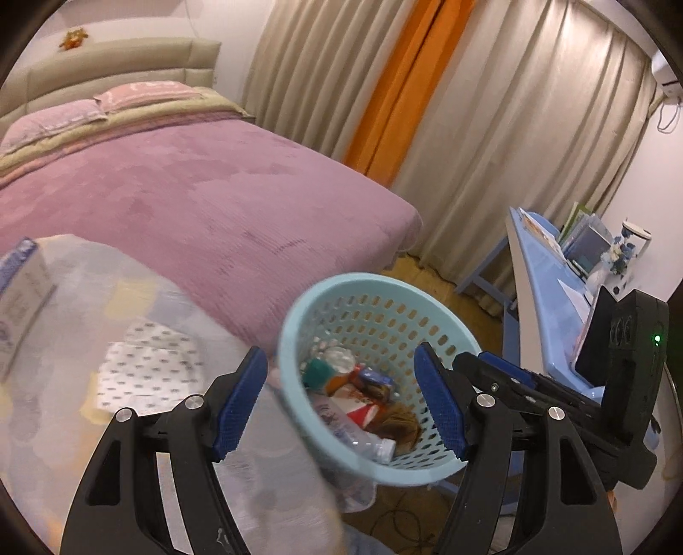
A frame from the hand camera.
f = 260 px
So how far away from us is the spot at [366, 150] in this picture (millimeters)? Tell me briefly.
The distance between the lens and the spot at [366, 150] is 1657 millimeters.
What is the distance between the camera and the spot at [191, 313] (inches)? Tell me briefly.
In camera coordinates, the spot at [191, 313] has a depth of 7.9 inches.
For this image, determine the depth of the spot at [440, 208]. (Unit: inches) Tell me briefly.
Seen from the camera, the spot at [440, 208] lies at a depth of 63.2 inches.
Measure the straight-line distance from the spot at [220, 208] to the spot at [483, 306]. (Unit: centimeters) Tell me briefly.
The spot at [220, 208] and the spot at [483, 306] are 178.3 centimeters apart.
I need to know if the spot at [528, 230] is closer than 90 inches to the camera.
Yep.
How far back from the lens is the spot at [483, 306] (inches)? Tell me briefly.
Measured from the camera, the spot at [483, 306] is 67.9 inches away.
